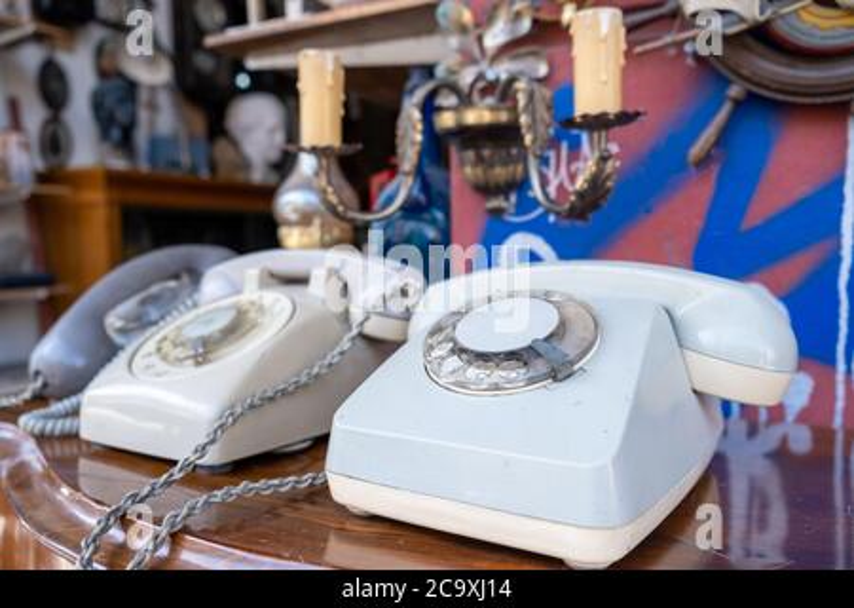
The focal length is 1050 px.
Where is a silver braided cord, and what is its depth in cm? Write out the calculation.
Position in the image: (209, 441)
Edges: (76, 563), (365, 323)
Span in the image = √((365 − 76)² + (563 − 323)²) = 376 px
Actual span ≈ 19.8 cm
Distance from the camera = focal length × actual span / span in the image = 1050 × 19.8 / 376 = 55.3 cm
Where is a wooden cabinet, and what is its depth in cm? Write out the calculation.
Position in the image: (109, 209)
Edges: (42, 236), (272, 187)
Span in the image = √((272 − 42)² + (236 − 187)²) = 235 px
Actual span ≈ 46.1 cm
Distance from the camera = focal length × actual span / span in the image = 1050 × 46.1 / 235 = 206.0 cm
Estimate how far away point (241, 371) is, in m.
0.59
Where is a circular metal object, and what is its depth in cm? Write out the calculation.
Position in the image: (519, 358)
Edges: (426, 363), (598, 327)
Span in the image = √((598 − 426)² + (363 − 327)²) = 176 px
Actual span ≈ 8.8 cm
Distance from the camera = focal length × actual span / span in the image = 1050 × 8.8 / 176 = 52.5 cm
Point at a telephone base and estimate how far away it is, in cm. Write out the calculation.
Position in the image: (513, 525)
Edges: (334, 498), (653, 529)
Span in the image = √((653 − 334)² + (529 − 498)²) = 321 px
Actual span ≈ 13.9 cm
Distance from the camera = focal length × actual span / span in the image = 1050 × 13.9 / 321 = 45.5 cm
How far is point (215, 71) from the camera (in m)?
2.50
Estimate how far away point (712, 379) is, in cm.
53.2
